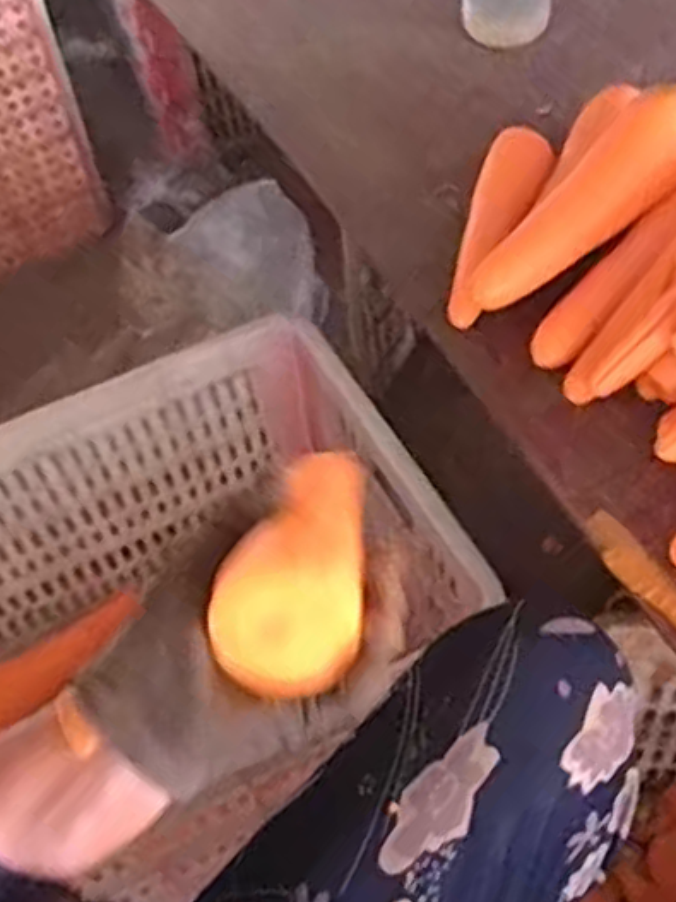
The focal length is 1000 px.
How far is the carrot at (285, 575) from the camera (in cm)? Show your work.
Opposite edges: (304, 454), (301, 699)
Physical span: about 11.4 cm
Apparent span = sqrt((304 - 301)^2 + (699 - 454)^2) = 245 px
Distance from the camera = focal length * physical span / apparent span = 1000 * 11.4 / 245 = 46.5 cm
